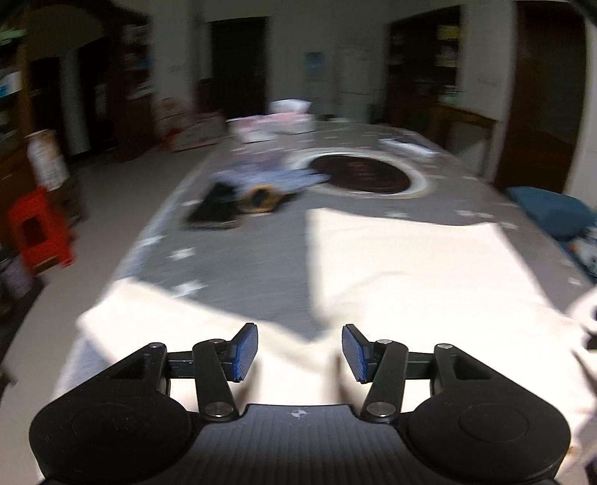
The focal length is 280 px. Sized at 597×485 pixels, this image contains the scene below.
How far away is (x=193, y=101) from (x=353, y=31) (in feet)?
9.752

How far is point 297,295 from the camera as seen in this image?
26.3cm

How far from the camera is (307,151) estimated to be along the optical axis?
2.165ft

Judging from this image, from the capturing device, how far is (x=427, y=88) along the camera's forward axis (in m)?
2.953

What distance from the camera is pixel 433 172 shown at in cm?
58.7

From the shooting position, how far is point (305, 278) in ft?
0.927

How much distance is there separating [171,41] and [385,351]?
458.6 centimetres

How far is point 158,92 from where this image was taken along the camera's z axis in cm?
315.2

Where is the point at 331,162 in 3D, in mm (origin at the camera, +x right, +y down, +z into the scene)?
(71, -227, 600)

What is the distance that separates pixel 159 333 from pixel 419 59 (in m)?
4.440

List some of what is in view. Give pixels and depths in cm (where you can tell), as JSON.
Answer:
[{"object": "grey star-patterned table cover", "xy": [239, 261], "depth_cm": 30.2}, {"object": "teal cushion", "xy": [552, 213]}, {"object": "dark round panel", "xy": [364, 175], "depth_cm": 54.0}, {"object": "cream-white garment", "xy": [403, 269], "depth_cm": 28.7}, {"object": "red stool", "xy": [37, 231]}]

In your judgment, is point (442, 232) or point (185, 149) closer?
point (442, 232)

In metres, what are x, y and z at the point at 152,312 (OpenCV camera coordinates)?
(-0.140, 0.047, 0.233)

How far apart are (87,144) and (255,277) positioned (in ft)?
15.961

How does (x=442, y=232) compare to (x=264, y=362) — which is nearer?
(x=264, y=362)

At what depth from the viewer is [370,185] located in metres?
0.498

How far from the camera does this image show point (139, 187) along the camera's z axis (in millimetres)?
2207
